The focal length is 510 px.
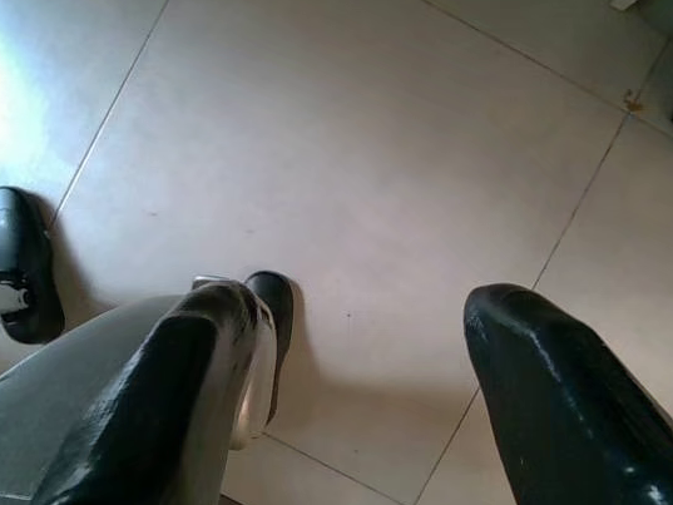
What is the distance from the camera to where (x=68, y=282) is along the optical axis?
631 millimetres

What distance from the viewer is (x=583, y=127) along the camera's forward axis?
2.126 feet

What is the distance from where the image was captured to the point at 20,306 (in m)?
0.58

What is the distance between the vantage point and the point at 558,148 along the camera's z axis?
2.122 feet

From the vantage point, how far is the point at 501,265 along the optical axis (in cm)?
64.6

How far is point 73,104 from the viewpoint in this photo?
2.032 ft

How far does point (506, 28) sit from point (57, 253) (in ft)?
2.11

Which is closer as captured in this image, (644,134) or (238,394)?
(238,394)

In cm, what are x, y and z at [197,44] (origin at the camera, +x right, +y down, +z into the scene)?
(-17.6, -26.2, 62.1)

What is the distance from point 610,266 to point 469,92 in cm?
28.9

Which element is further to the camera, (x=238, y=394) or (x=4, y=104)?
(x=4, y=104)

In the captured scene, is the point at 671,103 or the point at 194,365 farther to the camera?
the point at 671,103

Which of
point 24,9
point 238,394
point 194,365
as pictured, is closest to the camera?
point 194,365

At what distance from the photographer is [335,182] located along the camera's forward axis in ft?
2.08

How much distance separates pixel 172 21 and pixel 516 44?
43.6 centimetres

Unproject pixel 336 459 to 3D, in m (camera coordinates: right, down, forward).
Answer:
(-0.001, 0.272, 0.652)

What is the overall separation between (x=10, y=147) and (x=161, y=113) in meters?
0.20

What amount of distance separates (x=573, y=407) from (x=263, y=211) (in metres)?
0.59

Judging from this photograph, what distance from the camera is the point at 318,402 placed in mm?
647

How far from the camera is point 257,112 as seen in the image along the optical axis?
628 millimetres

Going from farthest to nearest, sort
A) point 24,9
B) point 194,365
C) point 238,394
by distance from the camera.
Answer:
point 24,9 > point 238,394 > point 194,365

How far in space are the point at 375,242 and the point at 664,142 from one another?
15.62 inches

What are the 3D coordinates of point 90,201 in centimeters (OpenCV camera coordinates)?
(-31.5, -6.6, 62.7)
